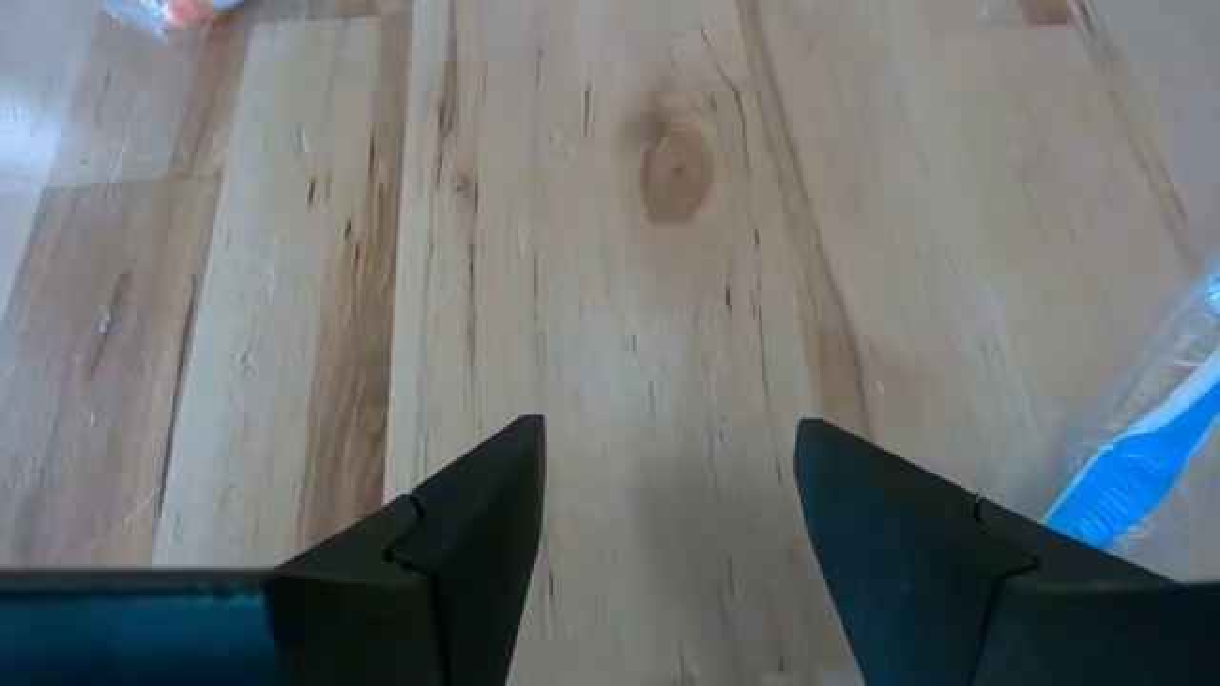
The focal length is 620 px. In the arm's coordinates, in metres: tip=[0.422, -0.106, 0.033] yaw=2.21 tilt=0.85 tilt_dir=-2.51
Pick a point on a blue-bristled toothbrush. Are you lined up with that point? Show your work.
Blue-bristled toothbrush: pixel (1116, 492)
Where the gripper would land, going straight down: (666, 478)
Offset right in the picture ≈ 0.078 m
Offset up in the picture ≈ -0.008 m
Picture right, in the arm's axes = (cos(yaw), sin(yaw)) = (cos(2.21), sin(2.21)) = (-0.597, 0.803)
Picture up, in the arm's axes = (-sin(yaw), cos(yaw)) = (-0.803, -0.597)
Move = offset right × picture right + offset up × picture up = 0.078 × (-0.597, 0.803) + (-0.008) × (-0.803, -0.597) = (-0.040, 0.067) m
Goal = tip + move = (0.422, -0.106) + (-0.040, 0.067) = (0.382, -0.039) m
Length of the move = √((-0.040)² + 0.067²) = 0.078 m
Lined up (within 0.02 m)? 0.078 ≥ 0.02, so no
